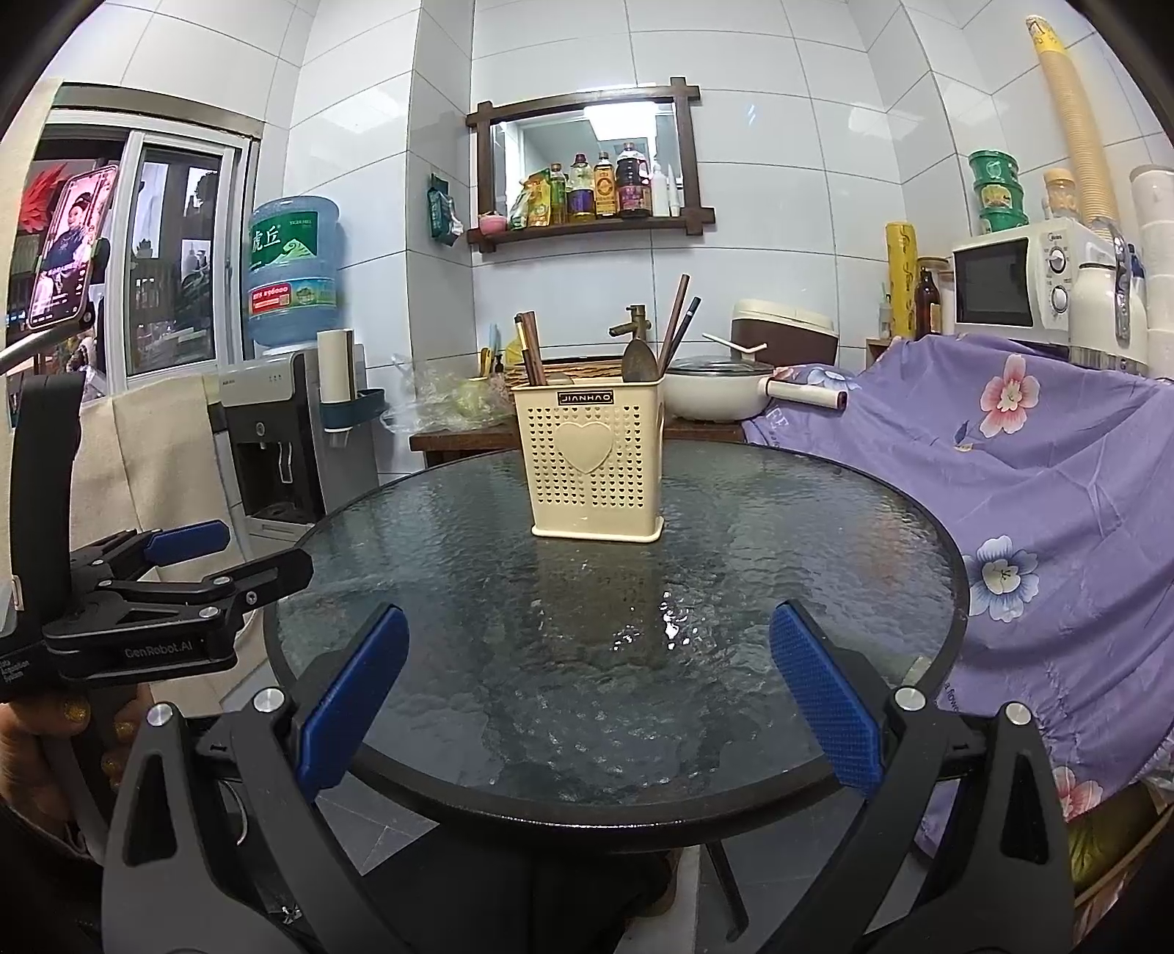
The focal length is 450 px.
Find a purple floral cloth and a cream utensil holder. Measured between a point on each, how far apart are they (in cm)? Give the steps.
Purple floral cloth: at (935, 402), depth ≈ 74.8 cm
Cream utensil holder: at (593, 435), depth ≈ 41.9 cm
Difference in the image plane ≈ 75.2 cm
Depth difference = 74.8 - 41.9 = 32.9 cm
Total distance = √(difference in the image plane² + depth difference²) = √(75.2² + 32.9²) = 82.1 cm
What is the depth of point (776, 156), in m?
1.086
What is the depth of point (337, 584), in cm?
37.9
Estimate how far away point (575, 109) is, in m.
1.144
